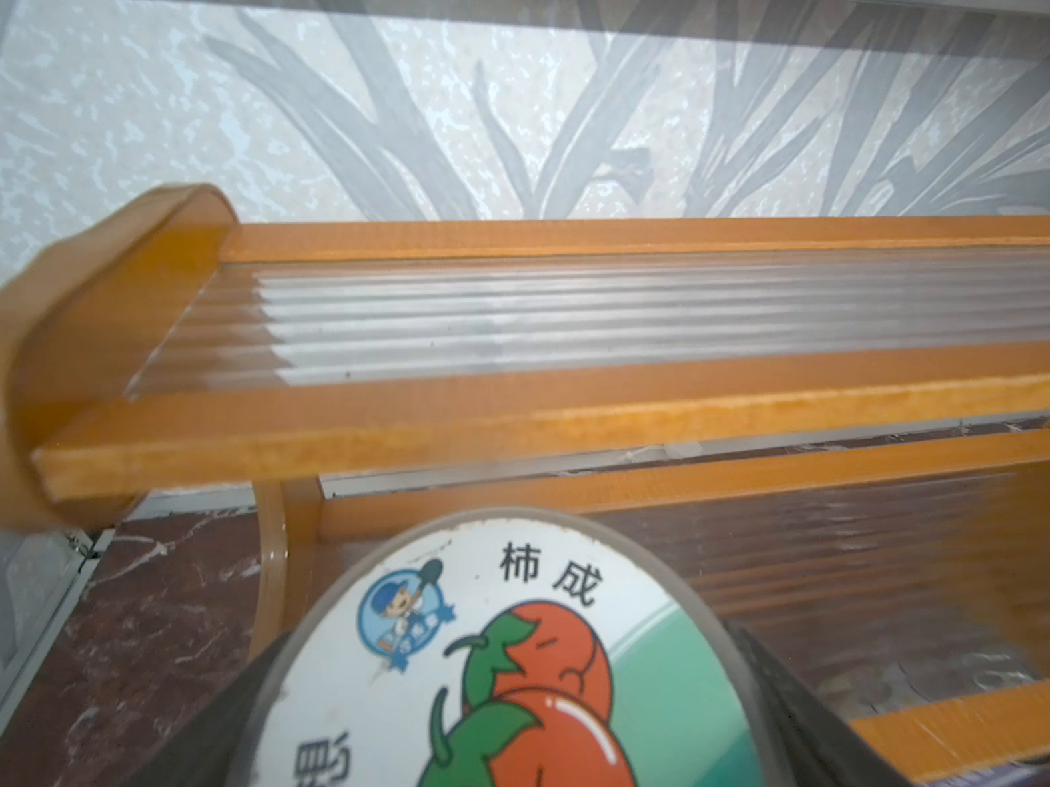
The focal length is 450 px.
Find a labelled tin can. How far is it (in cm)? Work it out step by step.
Location: (508, 661)
Opposite edges: (280, 653), (740, 653)
Apparent size = 740 - 280 = 460 px
True size ≈ 8.0 cm
Depth = focal length × true size / apparent size = 450 × 8.0 / 460 = 7.8 cm
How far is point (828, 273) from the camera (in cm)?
15.5
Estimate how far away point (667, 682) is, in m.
0.074
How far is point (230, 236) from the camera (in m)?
0.146
